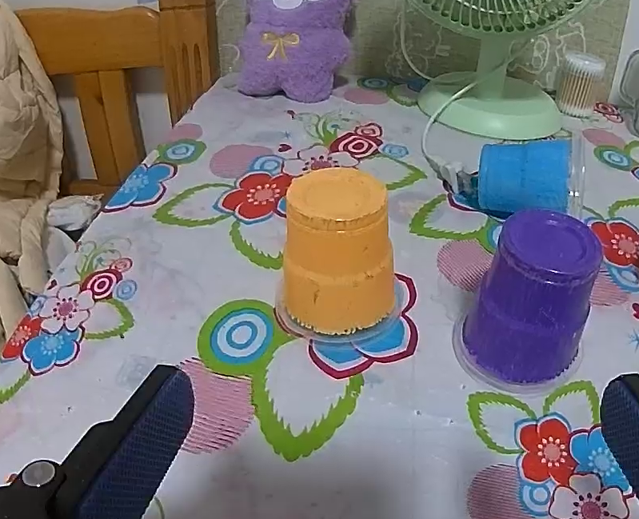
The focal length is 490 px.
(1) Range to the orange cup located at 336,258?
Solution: Estimated at 24.9 centimeters.
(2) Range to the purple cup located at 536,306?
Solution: Estimated at 21.6 centimeters.
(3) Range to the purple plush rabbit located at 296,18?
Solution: Estimated at 51.1 centimeters.
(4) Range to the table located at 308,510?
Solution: Estimated at 20.3 centimeters.
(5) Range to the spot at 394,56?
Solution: Estimated at 62.0 centimeters.
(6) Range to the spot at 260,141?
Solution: Estimated at 48.1 centimeters.
